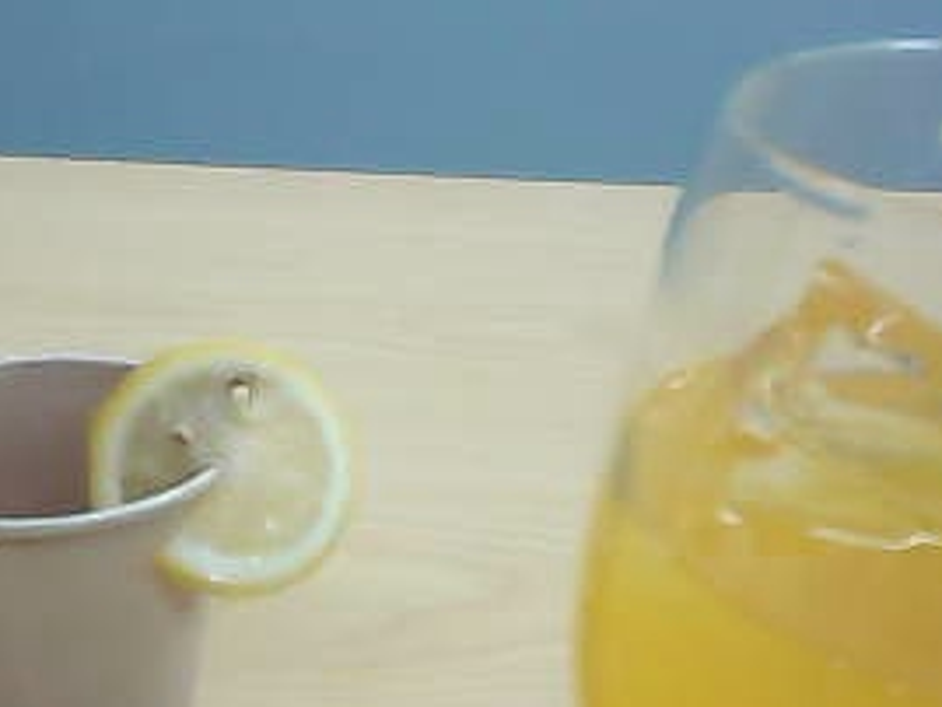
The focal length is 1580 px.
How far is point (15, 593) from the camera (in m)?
0.290
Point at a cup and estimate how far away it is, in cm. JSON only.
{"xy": [43, 628], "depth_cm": 29.5}
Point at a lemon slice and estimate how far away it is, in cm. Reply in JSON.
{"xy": [232, 407], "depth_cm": 30.8}
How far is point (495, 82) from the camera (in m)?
0.744
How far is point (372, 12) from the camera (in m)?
0.732
